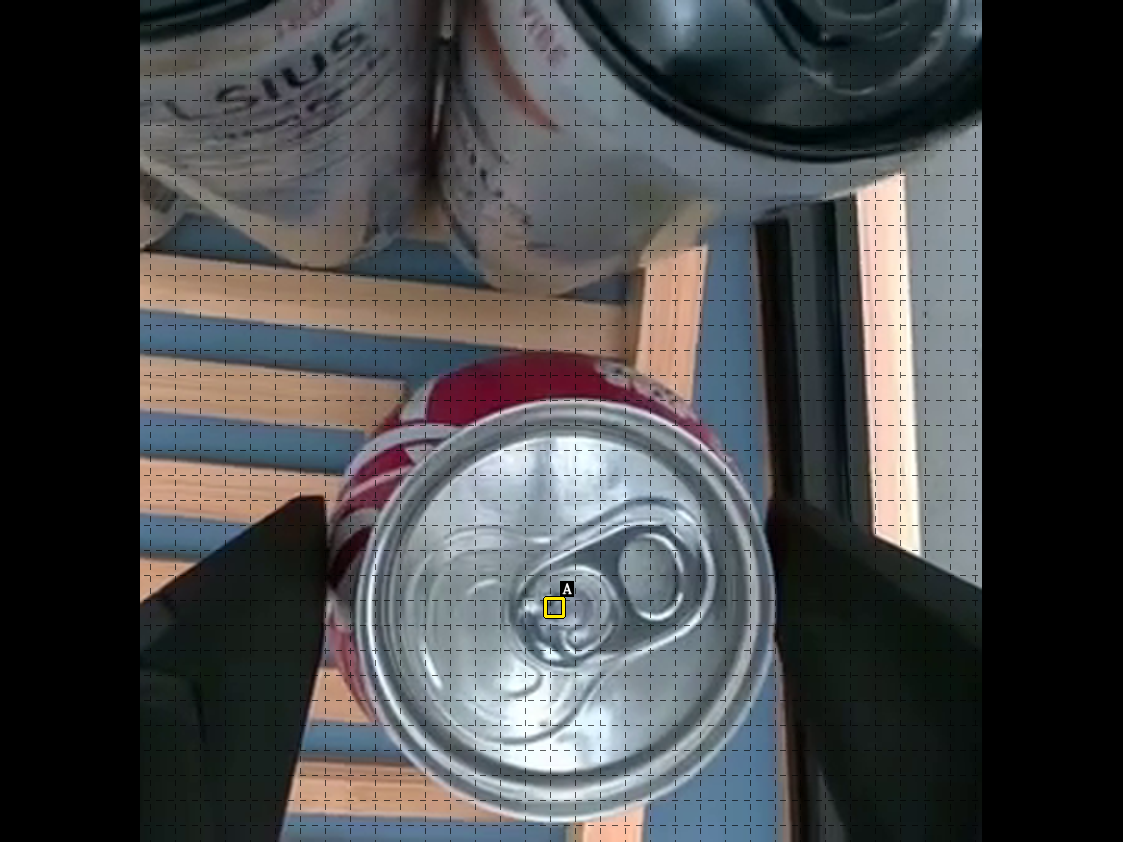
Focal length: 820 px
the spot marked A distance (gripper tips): 1.4 cm
